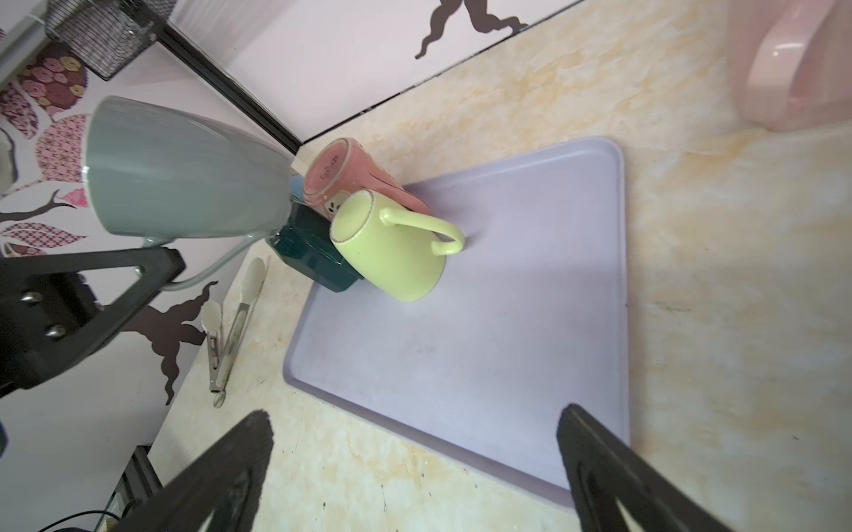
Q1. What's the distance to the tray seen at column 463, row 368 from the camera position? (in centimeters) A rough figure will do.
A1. 26 cm

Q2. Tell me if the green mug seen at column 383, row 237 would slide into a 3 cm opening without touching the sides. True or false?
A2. false

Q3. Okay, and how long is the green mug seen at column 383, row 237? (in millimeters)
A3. 121 mm

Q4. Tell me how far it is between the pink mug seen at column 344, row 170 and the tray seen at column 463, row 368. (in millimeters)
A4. 214 mm

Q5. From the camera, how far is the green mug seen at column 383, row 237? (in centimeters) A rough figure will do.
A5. 27 cm

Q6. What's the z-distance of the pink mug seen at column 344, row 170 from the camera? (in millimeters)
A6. 308 mm

